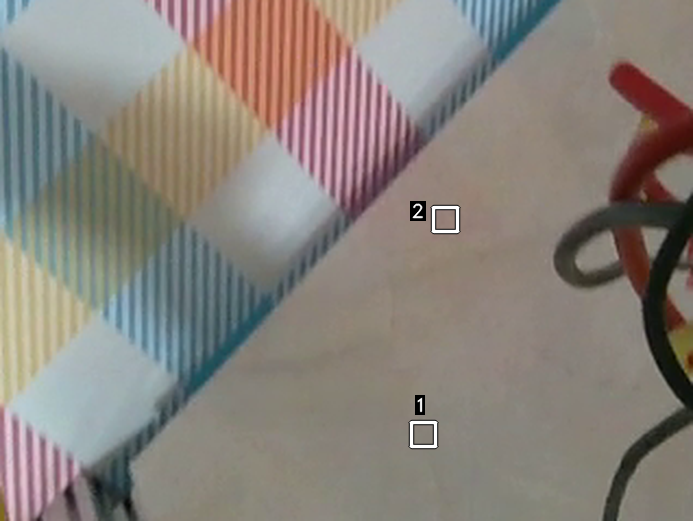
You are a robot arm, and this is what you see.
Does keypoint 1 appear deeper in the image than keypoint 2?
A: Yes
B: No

B

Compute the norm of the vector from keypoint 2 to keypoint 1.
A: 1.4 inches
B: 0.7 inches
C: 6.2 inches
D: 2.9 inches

C

